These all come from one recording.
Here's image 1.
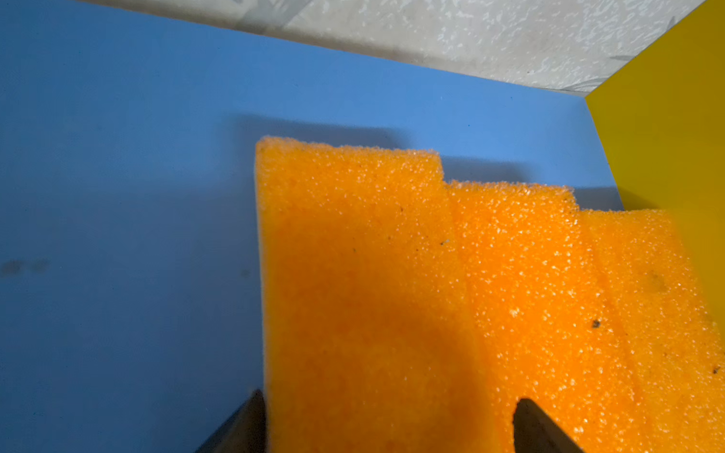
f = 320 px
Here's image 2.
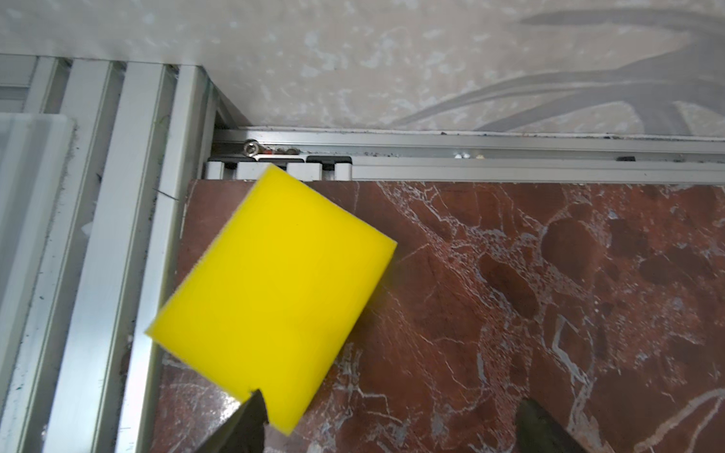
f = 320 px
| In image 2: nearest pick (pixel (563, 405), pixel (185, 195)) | Pixel (563, 405). |
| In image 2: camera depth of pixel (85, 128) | 19.3 cm. |
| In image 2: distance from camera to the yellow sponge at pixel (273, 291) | 14.0 cm. |
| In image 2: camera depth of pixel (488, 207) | 18.2 cm. |
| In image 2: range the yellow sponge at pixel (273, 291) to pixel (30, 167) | 15.1 cm. |
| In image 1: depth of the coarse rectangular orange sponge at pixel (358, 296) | 10.0 cm. |
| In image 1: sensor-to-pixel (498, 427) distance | 10.0 cm. |
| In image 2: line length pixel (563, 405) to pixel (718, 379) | 8.9 cm. |
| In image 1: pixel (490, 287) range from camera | 11.7 cm. |
